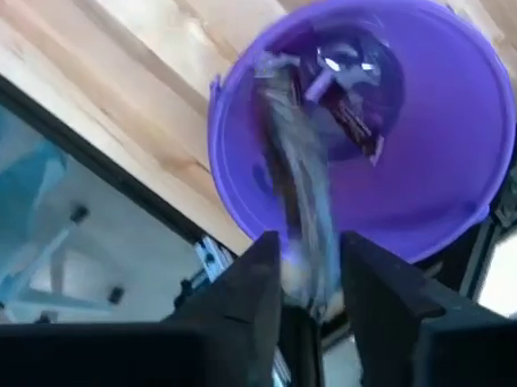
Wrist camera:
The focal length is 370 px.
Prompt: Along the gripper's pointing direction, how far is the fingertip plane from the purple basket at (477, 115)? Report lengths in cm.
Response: 8.8 cm.

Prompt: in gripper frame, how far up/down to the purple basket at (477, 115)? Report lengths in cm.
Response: 2.4 cm up.

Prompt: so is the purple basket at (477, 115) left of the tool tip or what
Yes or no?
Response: No.

